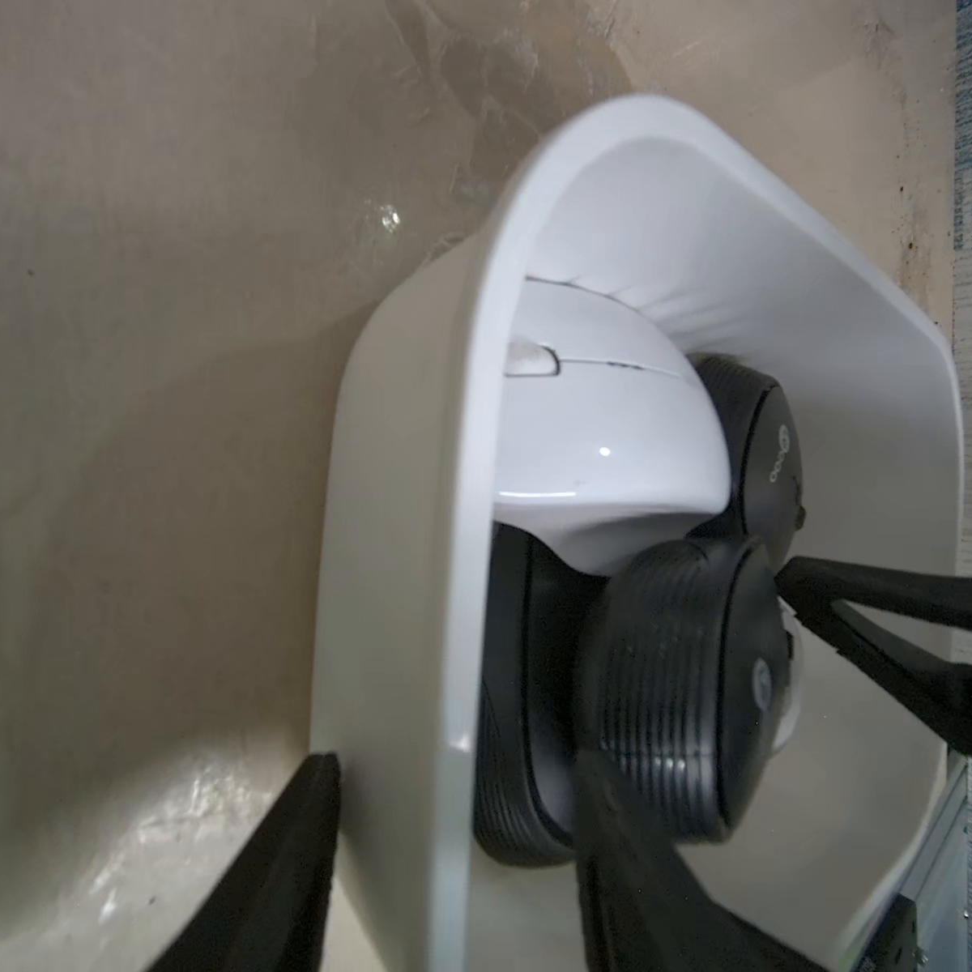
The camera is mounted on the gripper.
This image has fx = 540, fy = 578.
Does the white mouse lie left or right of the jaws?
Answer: Right
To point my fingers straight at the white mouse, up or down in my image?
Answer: Up
